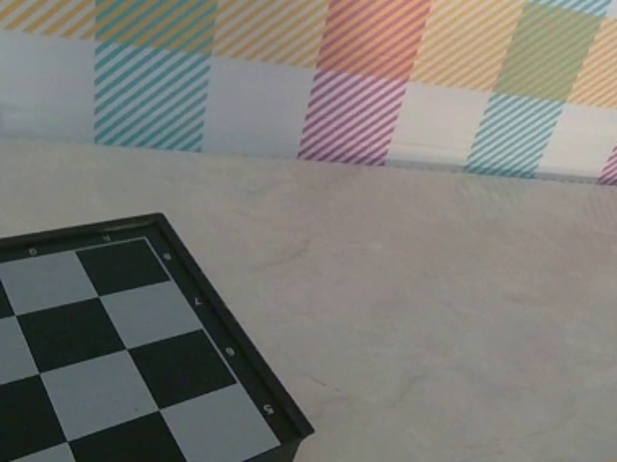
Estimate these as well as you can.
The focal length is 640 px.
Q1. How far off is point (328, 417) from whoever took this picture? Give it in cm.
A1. From where the picture was taken, point (328, 417) is about 35.5 centimeters away.

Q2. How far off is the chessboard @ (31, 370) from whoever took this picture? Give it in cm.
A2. From where the picture was taken, the chessboard @ (31, 370) is about 29.5 centimeters away.

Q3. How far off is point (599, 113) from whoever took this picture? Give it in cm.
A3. From where the picture was taken, point (599, 113) is about 64.6 centimeters away.

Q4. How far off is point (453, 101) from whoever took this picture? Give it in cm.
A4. From where the picture was taken, point (453, 101) is about 60.0 centimeters away.

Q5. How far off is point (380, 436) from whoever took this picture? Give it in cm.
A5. From where the picture was taken, point (380, 436) is about 35.0 centimeters away.

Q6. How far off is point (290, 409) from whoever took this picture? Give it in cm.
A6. From where the picture was taken, point (290, 409) is about 30.2 centimeters away.

